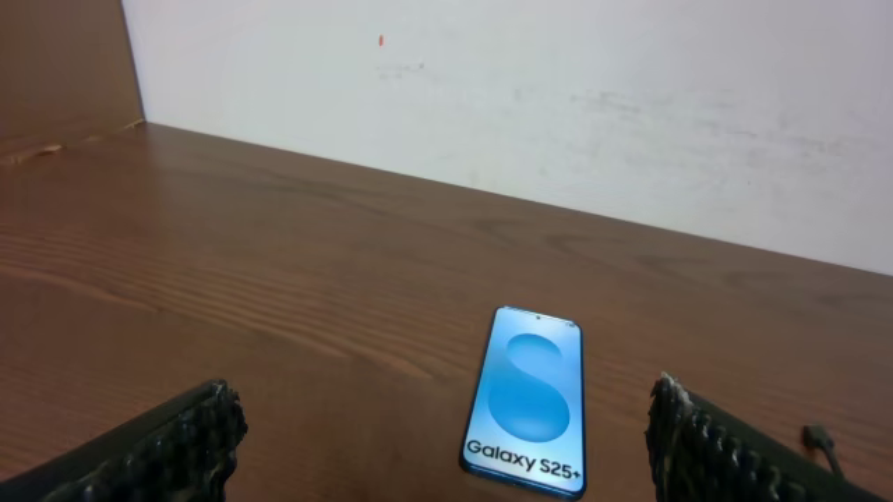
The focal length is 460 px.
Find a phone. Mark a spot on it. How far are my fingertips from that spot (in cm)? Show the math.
Where the fingertips would meet: pixel (444, 412), depth ≈ 9.5 cm
Phone: pixel (525, 430), depth ≈ 28.4 cm
Ahead = object depth - fingertip depth = 28.4 - 9.5 = 18.9 cm
Right of the fingertips ≈ 4.9 cm
Down from the fingertips ≈ 7.8 cm
Distance = √(ahead² + right² + down²) = √(18.9² + 4.9² + 7.8²) = 21.0 cm
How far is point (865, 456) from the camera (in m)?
0.315
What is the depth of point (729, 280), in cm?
50.3
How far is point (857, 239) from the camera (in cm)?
56.8
